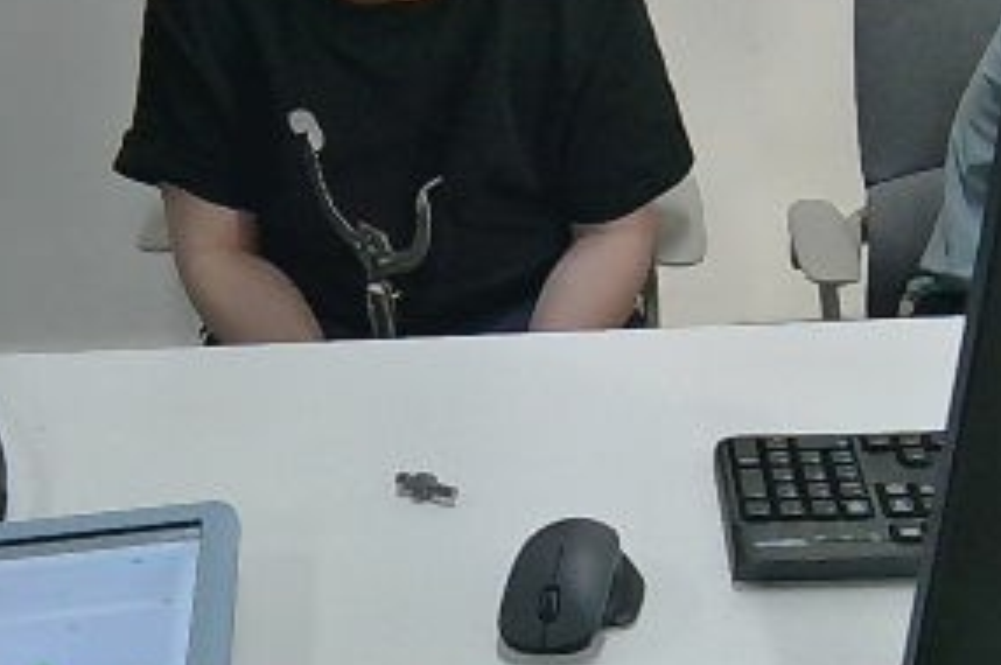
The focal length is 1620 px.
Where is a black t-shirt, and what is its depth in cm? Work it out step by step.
Position in the image: (516, 85)
Opposite edges: (138, 105), (673, 105)
Apparent size = 673 - 138 = 535 px
Physical size ≈ 50.5 cm
Depth = focal length · physical size / apparent size = 1620 · 50.5 / 535 = 152.9 cm
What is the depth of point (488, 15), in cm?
144.6
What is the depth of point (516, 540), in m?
0.953
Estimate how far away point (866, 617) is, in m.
0.878
